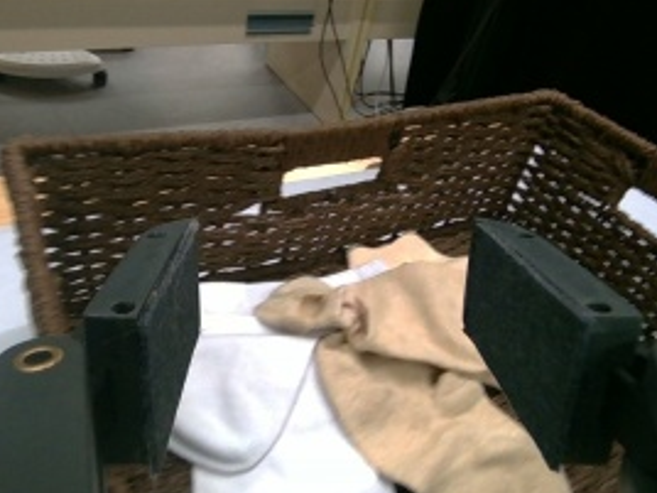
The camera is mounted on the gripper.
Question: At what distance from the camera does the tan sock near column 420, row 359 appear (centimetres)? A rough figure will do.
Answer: The depth is 30 centimetres.

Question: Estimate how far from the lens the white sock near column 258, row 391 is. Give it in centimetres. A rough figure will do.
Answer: Maybe 27 centimetres.

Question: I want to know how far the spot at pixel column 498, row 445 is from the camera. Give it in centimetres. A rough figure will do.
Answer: About 29 centimetres from the camera.

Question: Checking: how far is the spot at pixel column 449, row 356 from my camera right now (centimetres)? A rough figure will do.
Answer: 31 centimetres or so.

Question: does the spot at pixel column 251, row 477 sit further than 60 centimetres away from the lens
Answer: No.

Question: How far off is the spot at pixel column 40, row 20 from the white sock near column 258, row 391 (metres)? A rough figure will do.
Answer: About 1.29 metres apart.

